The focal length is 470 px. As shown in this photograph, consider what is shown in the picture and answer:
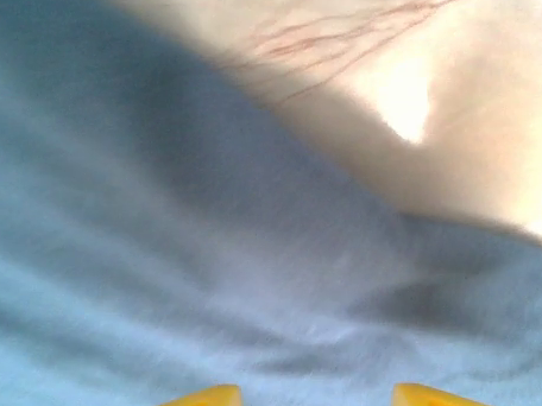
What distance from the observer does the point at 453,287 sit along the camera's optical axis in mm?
90

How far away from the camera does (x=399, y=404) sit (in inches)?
3.13

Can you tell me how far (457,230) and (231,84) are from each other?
4.7cm

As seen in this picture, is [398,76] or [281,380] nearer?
[398,76]

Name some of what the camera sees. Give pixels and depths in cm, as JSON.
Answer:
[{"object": "blurred t-shirt", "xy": [170, 253], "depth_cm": 10.1}]

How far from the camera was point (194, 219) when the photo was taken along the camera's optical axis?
0.300 feet

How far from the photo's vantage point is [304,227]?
88mm

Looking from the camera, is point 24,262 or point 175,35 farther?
point 24,262

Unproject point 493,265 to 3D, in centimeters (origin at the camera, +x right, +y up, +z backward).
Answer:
(4.2, -1.2, -8.5)

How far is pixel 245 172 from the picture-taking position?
0.081 meters

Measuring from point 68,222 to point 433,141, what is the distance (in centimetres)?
7.2

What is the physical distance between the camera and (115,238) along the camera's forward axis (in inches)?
3.92

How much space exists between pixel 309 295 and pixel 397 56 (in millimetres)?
60

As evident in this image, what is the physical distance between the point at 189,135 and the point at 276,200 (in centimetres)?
1.9

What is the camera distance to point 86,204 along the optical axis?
0.093 m

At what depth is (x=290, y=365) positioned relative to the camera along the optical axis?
12.5 centimetres

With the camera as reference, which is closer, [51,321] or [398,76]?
[398,76]

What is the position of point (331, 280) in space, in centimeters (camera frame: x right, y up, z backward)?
(1.3, -1.7, -10.0)
